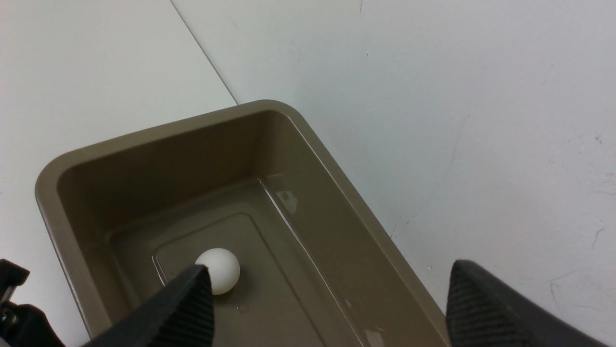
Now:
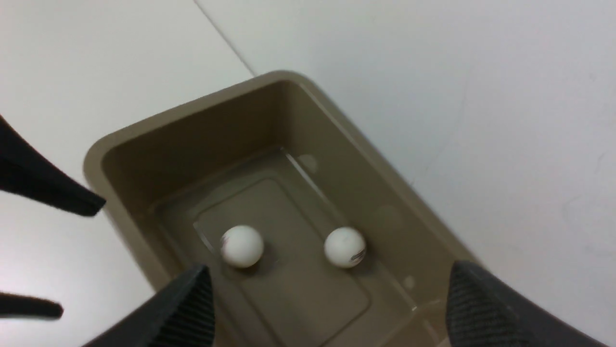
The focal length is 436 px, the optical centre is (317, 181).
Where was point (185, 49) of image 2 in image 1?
[170, 70]
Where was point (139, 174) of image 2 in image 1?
[97, 196]
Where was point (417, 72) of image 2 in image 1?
[410, 118]
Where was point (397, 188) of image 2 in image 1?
[378, 239]
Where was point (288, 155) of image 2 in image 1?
[266, 190]
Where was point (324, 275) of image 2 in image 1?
[290, 327]
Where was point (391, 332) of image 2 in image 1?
out of view
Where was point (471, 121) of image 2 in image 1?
[464, 175]
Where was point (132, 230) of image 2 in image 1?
[76, 260]
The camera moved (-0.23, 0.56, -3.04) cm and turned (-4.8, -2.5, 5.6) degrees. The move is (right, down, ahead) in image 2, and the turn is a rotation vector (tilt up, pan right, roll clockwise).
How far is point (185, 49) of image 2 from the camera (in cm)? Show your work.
Match in image 1: (170, 70)
Lens distortion: small
Without the rotation = (170, 70) rotated by (4.8, 2.5, -5.6) degrees = (176, 46)
Shift in x = 176 - 185 = -9 px, too small to triangulate
Depth by eye ~ 56.0 cm
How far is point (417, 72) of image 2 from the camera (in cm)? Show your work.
Match in image 1: (410, 118)
Lens distortion: small
Without the rotation = (410, 118) rotated by (4.8, 2.5, -5.6) degrees = (423, 69)
Shift in x = 423 - 417 = 6 px, too small to triangulate
Depth by eye ~ 34.0 cm
